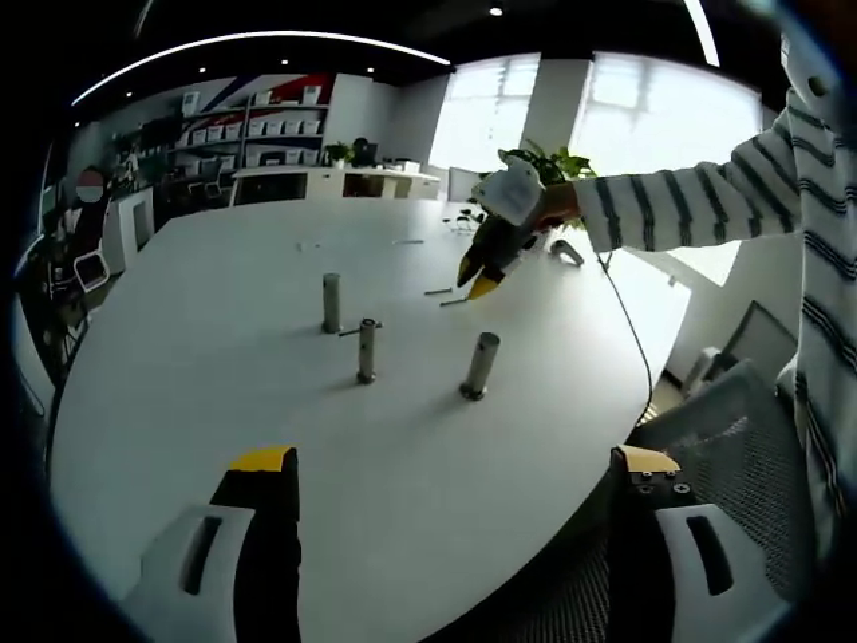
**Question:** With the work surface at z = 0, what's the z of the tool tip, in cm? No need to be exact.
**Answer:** 9 centimetres

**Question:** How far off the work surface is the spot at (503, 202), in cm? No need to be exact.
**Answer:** 17 centimetres

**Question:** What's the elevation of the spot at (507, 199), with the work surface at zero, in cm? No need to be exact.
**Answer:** 17 centimetres

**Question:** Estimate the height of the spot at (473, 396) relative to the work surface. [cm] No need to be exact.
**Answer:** 0 centimetres

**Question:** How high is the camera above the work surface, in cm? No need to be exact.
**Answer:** 19 centimetres

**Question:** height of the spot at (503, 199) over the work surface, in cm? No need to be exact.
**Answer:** 17 centimetres

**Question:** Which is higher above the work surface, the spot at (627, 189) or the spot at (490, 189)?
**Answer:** the spot at (627, 189)

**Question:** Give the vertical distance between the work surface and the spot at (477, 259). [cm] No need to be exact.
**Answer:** 7 centimetres

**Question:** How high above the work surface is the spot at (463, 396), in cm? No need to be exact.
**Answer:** 0 centimetres

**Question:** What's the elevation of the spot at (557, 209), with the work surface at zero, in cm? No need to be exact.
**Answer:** 18 centimetres

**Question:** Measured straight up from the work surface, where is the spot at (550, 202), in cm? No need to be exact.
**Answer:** 18 centimetres

